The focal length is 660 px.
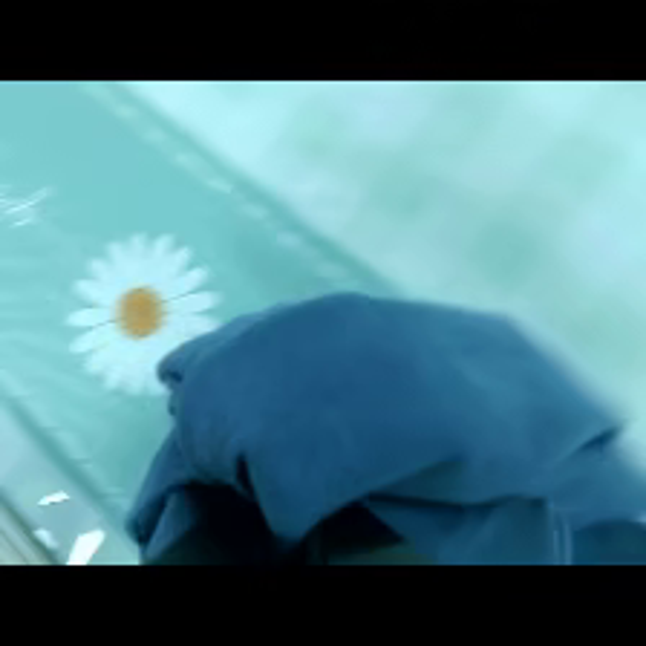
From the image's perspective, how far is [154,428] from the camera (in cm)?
48.0

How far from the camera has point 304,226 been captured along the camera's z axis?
1.508 ft

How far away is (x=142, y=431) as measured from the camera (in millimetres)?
483

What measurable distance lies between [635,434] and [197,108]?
1.226 ft

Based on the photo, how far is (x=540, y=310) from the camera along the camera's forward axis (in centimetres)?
40.1

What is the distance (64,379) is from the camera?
1.675 feet

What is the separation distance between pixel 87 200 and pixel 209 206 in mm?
106

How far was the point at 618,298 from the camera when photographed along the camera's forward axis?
388mm

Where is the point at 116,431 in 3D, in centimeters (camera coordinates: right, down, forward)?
(-12.1, 5.4, 49.0)

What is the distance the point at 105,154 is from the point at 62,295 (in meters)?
0.117

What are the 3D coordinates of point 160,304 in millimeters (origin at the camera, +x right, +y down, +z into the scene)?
(-89, -41, 490)

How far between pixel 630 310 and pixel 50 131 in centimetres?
45.0

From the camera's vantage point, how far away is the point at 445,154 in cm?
43.6

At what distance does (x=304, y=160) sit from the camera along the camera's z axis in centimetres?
46.8

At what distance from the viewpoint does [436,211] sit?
1.415 feet

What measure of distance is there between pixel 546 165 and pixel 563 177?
0.013m

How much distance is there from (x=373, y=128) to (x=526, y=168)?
0.106 metres

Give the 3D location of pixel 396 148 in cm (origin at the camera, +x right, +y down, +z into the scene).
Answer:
(7.9, -14.3, 44.8)
